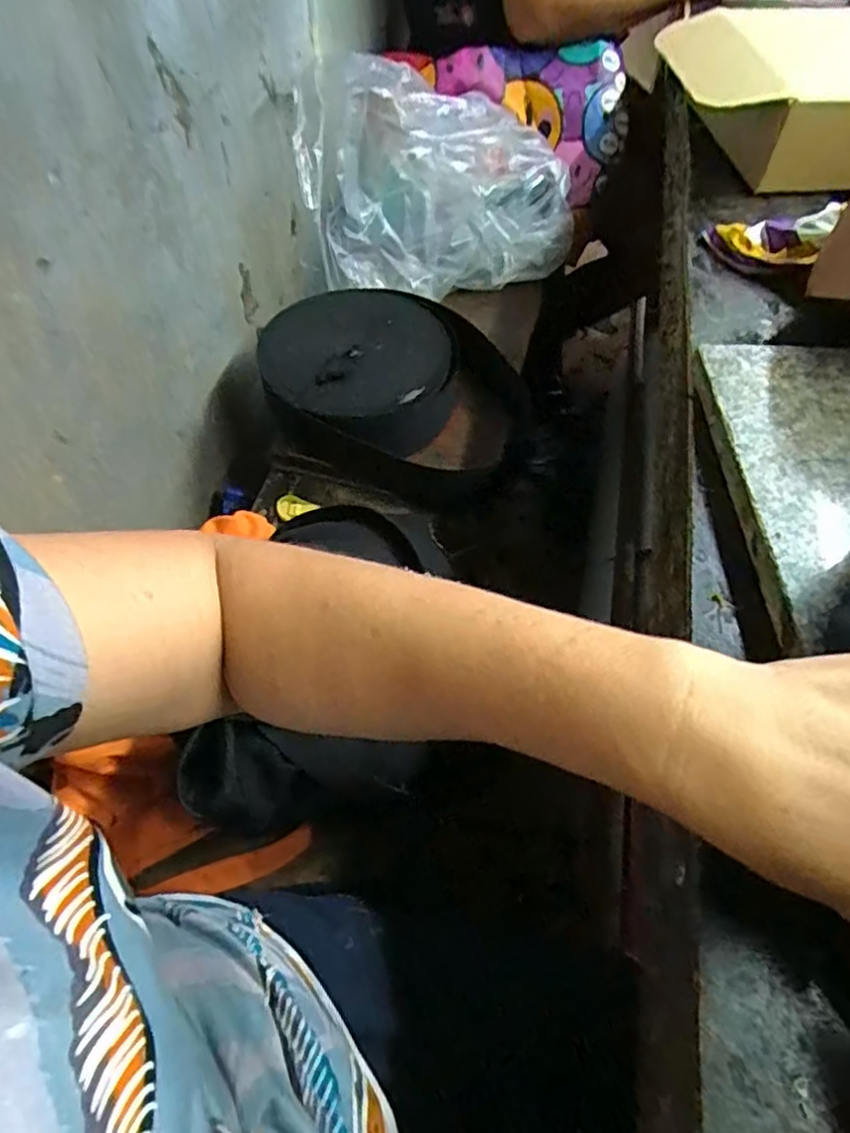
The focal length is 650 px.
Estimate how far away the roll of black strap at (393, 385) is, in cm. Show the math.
Edges: (262, 328), (521, 458)
Actual size ≈ 33.5 cm
Apparent size = sqrt((521 - 262)^2 + (458 - 328)^2) = 290 px
Distance from the camera = focal length * actual size / apparent size = 650 * 33.5 / 290 = 75.1 cm
